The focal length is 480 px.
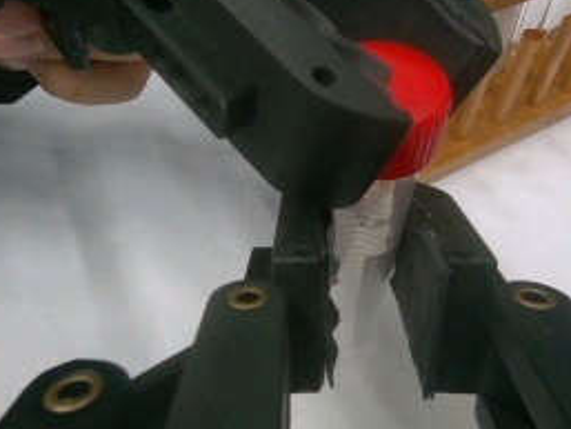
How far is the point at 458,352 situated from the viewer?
78mm

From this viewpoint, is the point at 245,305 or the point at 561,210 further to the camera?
the point at 561,210

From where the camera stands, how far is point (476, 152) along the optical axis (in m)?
0.270

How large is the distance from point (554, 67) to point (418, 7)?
230 millimetres

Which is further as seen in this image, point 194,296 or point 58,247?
point 58,247

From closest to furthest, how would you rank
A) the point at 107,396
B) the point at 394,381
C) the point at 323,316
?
1. the point at 107,396
2. the point at 323,316
3. the point at 394,381

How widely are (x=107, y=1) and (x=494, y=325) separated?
77 mm

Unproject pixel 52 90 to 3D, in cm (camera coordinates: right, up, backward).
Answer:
(-7.0, 3.8, -14.8)

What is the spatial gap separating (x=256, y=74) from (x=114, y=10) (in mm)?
29

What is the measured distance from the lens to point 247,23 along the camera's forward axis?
6.3 centimetres

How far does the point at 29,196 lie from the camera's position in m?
0.281

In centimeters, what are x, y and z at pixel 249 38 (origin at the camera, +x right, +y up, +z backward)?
(-0.5, 2.3, -6.3)

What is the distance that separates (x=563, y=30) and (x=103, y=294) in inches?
10.76

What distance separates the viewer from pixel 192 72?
0.231 feet

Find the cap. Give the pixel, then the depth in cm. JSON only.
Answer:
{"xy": [416, 118], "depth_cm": 6.9}

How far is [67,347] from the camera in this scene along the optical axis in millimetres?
225

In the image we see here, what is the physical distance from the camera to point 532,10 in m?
0.294

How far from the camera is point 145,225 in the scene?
264 millimetres
